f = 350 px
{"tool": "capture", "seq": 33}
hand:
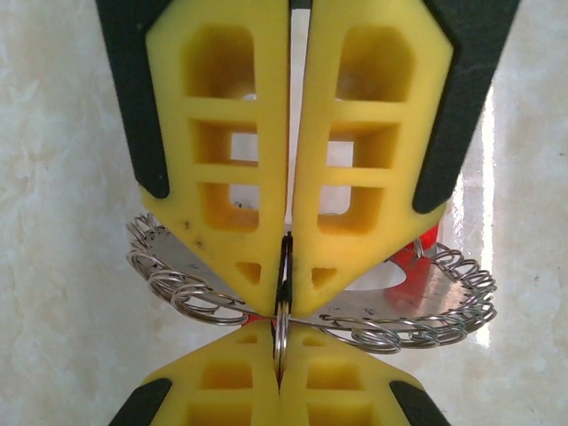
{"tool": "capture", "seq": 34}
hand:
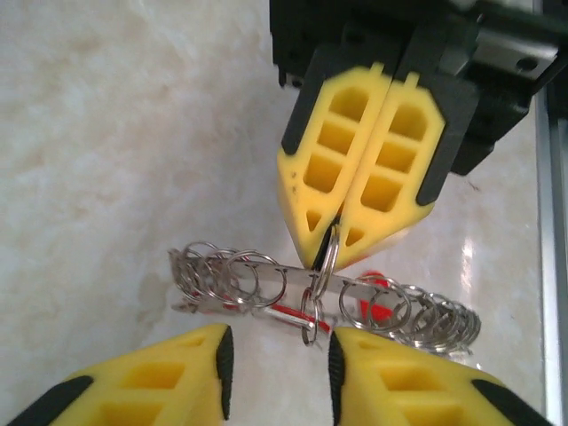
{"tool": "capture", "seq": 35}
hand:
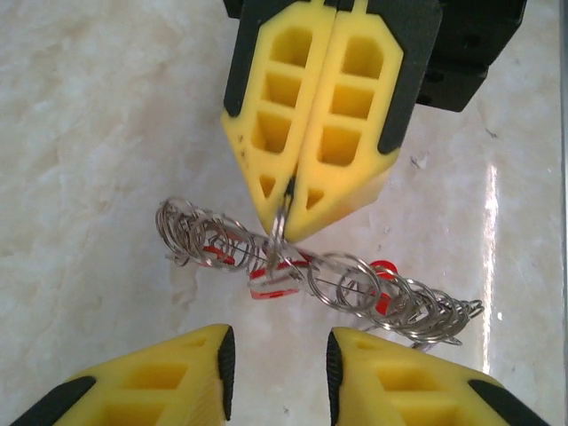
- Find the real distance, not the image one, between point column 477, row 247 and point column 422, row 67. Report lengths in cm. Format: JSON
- {"result_cm": 21.0}
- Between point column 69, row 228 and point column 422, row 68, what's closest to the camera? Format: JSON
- {"result": "point column 422, row 68"}
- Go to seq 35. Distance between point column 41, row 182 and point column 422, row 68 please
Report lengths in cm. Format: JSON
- {"result_cm": 37.1}
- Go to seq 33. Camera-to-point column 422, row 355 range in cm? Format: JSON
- {"result_cm": 21.8}
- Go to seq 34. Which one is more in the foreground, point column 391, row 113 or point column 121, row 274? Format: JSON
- {"result": "point column 391, row 113"}
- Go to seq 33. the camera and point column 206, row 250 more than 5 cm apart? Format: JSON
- {"result": true}
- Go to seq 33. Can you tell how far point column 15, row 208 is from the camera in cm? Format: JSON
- {"result_cm": 25.8}
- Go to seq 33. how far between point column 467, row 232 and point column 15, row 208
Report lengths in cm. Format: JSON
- {"result_cm": 31.4}
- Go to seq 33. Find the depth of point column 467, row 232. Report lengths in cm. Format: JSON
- {"result_cm": 20.8}
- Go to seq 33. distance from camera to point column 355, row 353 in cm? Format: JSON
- {"result_cm": 7.4}
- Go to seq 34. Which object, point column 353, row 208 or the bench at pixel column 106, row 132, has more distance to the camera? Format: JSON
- {"result": "bench at pixel column 106, row 132"}
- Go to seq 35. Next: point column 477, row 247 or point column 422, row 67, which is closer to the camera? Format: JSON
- {"result": "point column 422, row 67"}
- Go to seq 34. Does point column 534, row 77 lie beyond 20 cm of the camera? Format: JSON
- {"result": false}
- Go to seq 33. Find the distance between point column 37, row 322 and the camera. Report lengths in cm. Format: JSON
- {"result_cm": 26.3}
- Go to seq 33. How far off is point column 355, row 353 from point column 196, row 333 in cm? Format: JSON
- {"result_cm": 19.0}
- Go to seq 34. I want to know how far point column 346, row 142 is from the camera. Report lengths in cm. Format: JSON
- {"result_cm": 11.1}
